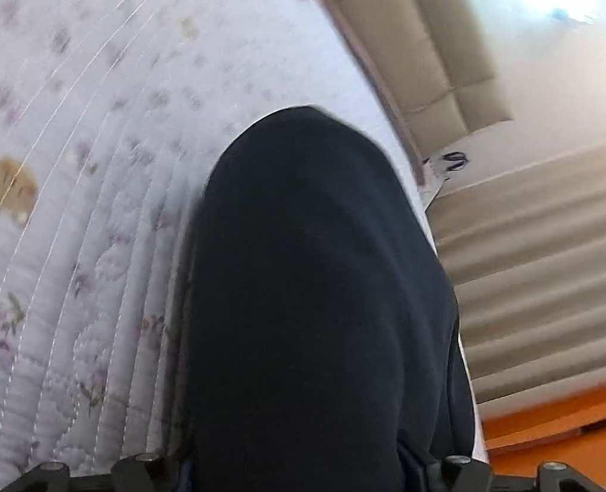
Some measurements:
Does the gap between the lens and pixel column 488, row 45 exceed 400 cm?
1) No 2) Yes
1)
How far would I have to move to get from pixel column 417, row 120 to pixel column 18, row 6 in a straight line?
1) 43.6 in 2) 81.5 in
2)
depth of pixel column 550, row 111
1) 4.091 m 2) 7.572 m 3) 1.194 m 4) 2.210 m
4)
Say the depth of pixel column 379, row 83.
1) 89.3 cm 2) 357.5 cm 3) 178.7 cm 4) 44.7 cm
3)
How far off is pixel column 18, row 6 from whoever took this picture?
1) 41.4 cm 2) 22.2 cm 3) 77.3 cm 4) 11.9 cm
4)
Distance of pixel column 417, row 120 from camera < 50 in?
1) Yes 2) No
2)
